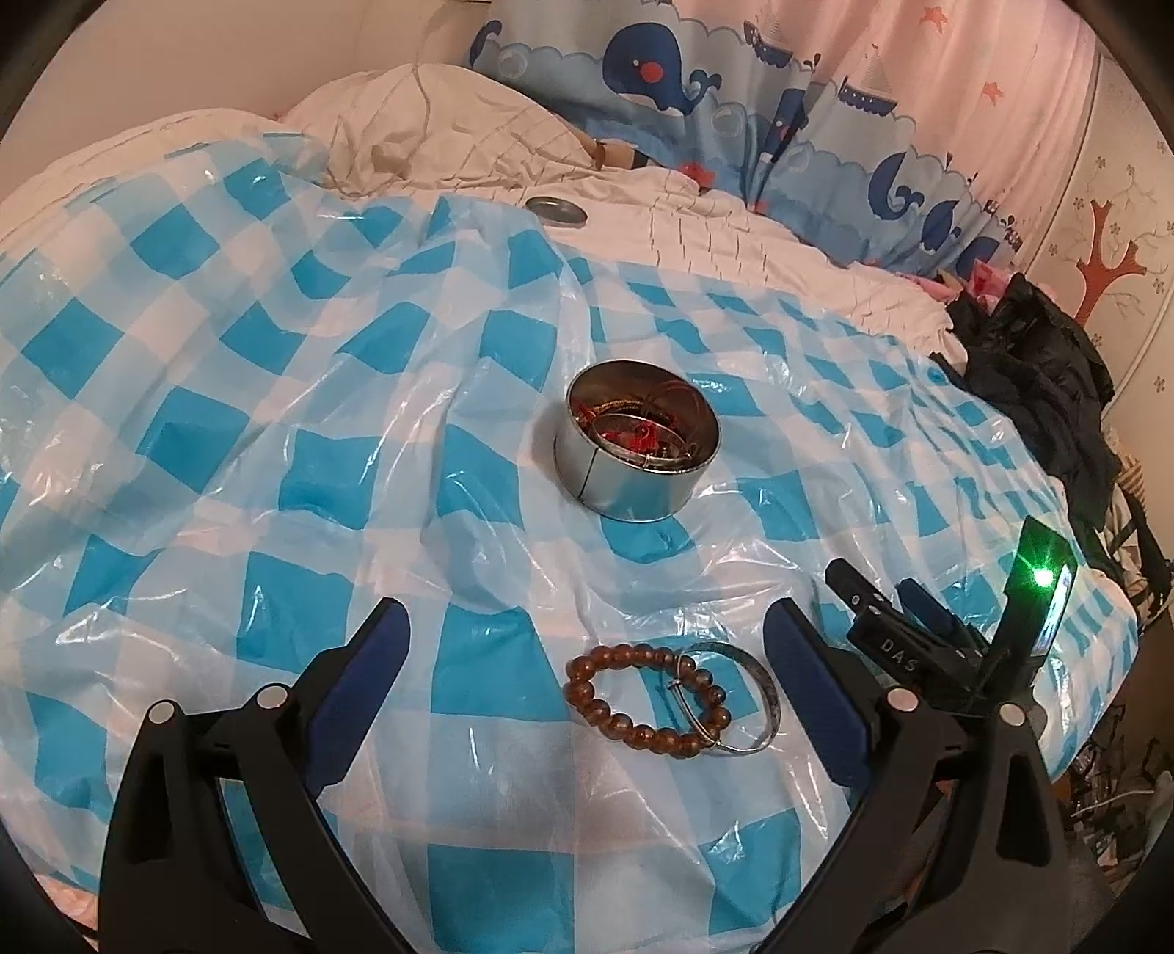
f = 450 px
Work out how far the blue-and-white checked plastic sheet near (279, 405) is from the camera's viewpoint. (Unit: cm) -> 22.8 centimeters
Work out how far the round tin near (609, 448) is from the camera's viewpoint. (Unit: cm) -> 24.5 centimeters
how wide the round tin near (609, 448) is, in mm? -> 88 millimeters
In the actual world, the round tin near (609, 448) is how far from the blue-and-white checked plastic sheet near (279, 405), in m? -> 0.201 meters
